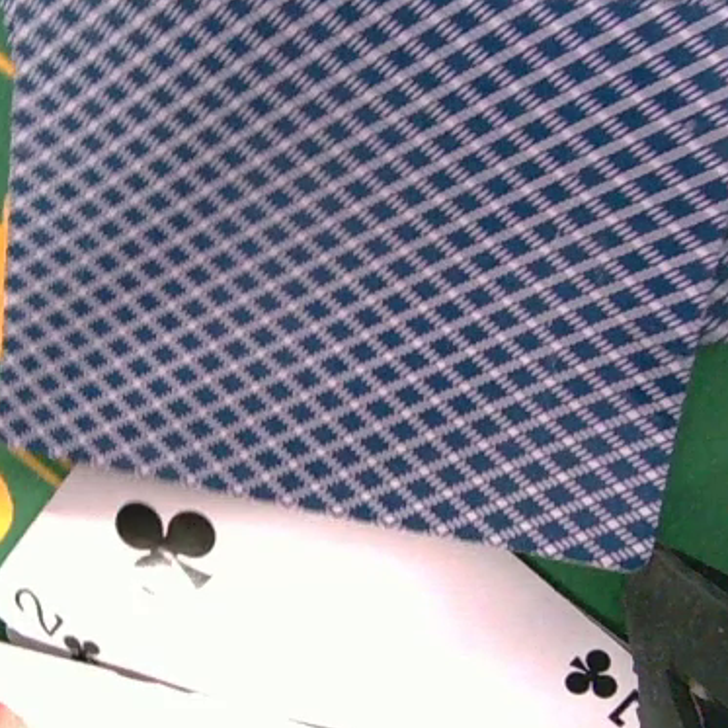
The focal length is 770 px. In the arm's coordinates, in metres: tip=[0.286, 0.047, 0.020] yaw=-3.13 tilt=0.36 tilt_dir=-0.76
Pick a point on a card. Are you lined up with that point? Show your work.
Card: at (30, 725)
Where the gripper would land: (280, 566)
Gap right in the image ≈ -0.039 m
Gap up in the image ≈ -0.032 m
Image right, in the arm's axes = (cos(yaw), sin(yaw)) = (cos(-3.13), sin(-3.13)) = (-1.000, -0.012)
Image up, in the arm's axes = (-sin(yaw), cos(yaw)) = (0.012, -1.000)
Move = gap right × image right + gap up × image up = -0.039 × (-1.000, -0.012) + (-0.032) × (0.012, -1.000) = (0.039, 0.032) m
New position = tip + move = (0.286, 0.047) + (0.039, 0.032) = (0.325, 0.079) m
Length of the move = √(0.039² + 0.032²) = 0.050 m
Lined up (within 0.02 m)? 0.050 ≥ 0.02, so no
